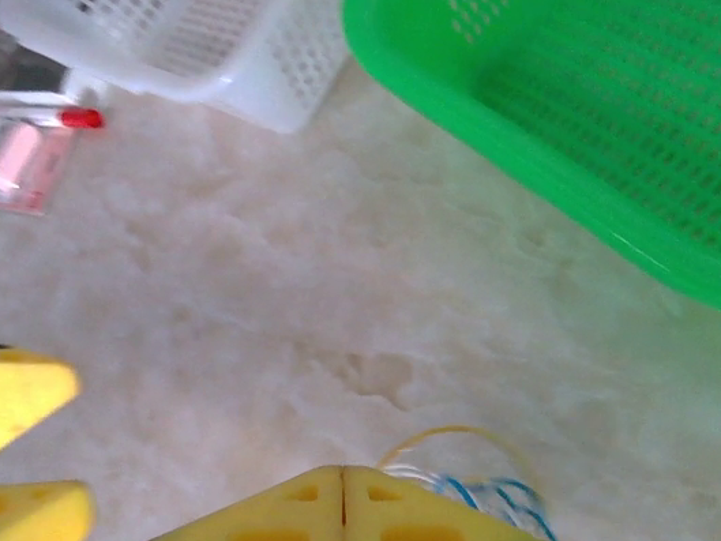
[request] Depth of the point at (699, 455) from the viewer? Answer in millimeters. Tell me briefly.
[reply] Along the camera's viewing axis, the point at (699, 455) is 225 mm out.
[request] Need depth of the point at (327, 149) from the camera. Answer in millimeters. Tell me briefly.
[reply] The point at (327, 149) lies at roughly 353 mm from the camera.
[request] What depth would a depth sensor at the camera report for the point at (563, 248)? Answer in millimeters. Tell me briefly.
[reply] The range from the camera to the point at (563, 248) is 275 mm.
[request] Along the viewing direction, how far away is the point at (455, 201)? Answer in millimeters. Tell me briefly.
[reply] The estimated depth of the point at (455, 201) from the camera is 306 mm.
